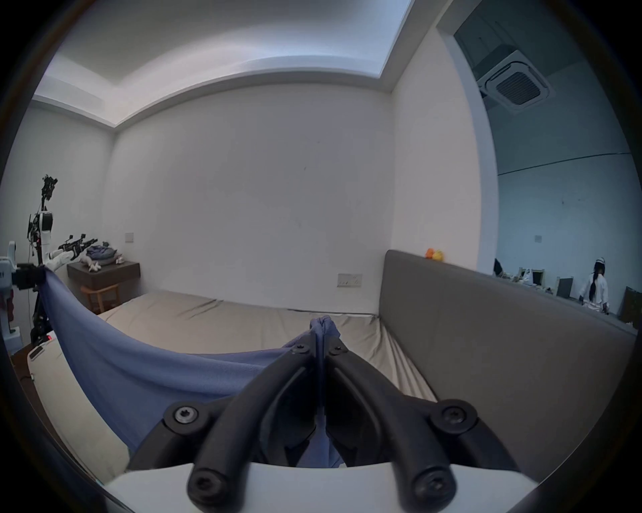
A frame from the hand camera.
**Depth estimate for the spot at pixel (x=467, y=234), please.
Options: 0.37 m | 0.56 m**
0.56 m

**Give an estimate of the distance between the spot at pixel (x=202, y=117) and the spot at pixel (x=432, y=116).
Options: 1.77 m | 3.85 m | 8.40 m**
1.77 m

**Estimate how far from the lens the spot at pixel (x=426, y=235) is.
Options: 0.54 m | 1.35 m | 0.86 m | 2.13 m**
0.86 m

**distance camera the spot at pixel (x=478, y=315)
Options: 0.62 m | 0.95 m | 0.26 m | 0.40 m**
0.40 m

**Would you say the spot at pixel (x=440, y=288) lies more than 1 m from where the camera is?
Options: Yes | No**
No

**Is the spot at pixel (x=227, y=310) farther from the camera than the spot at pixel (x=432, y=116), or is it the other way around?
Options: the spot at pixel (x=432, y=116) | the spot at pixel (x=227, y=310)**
the spot at pixel (x=227, y=310)

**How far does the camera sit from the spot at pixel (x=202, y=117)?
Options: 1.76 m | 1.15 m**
1.15 m

